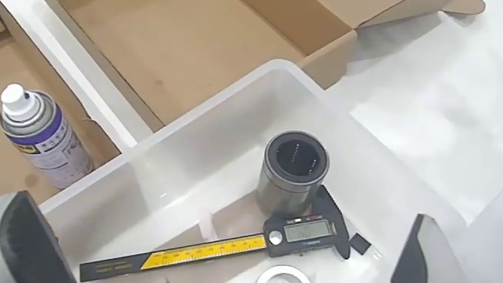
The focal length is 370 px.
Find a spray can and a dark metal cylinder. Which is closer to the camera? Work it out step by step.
Spray can: pixel (32, 119), depth ≈ 26.7 cm
Dark metal cylinder: pixel (296, 162), depth ≈ 30.8 cm
Compare the depths: 26.7 < 30.8
Closer to the camera: spray can
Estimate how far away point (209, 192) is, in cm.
35.4
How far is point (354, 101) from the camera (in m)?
0.41
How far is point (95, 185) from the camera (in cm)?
25.6
